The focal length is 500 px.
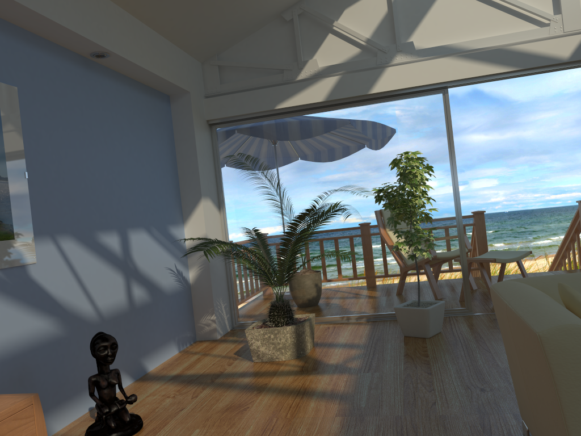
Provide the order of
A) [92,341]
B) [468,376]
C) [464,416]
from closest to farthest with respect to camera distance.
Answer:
[464,416]
[92,341]
[468,376]

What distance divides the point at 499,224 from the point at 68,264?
9.39 meters

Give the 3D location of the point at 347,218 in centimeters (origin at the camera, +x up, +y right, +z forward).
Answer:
(0, 52, 459)

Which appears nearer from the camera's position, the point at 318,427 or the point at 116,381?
the point at 318,427

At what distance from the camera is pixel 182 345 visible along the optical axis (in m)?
4.21

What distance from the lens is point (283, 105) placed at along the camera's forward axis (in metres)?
4.57

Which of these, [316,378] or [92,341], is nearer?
[92,341]

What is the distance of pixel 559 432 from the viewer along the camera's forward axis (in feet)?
4.60

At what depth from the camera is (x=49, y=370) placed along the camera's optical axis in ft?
8.82

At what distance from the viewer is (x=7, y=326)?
244cm

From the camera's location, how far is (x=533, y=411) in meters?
1.69

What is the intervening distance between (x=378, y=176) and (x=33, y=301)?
9.73ft

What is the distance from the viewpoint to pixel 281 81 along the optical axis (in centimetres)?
462

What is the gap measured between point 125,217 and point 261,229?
150 centimetres

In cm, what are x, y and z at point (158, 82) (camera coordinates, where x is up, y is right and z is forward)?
(109, -106, 404)

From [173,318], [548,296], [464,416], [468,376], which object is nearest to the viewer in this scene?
[548,296]

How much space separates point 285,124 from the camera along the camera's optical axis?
15.4 ft

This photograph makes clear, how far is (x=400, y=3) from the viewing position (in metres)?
4.41

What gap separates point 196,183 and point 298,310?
59.4 inches

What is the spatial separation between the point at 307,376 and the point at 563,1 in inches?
141

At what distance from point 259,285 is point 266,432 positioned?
2.44 meters

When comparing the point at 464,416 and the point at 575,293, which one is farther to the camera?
the point at 464,416

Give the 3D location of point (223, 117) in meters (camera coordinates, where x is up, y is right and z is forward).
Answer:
(0.94, -0.63, 4.72)
